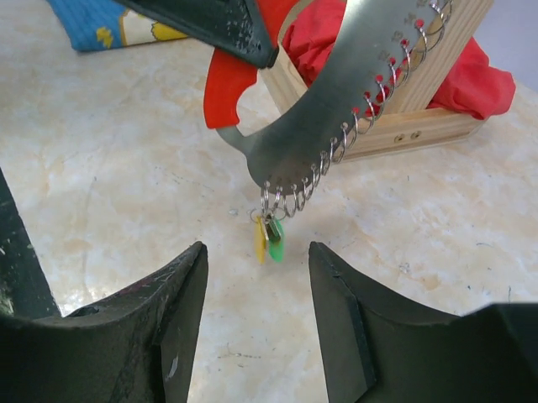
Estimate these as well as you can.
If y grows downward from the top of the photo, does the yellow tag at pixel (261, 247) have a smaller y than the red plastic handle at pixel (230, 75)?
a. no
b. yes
a.
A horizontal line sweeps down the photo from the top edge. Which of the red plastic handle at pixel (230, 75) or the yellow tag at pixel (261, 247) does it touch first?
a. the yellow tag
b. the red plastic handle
b.
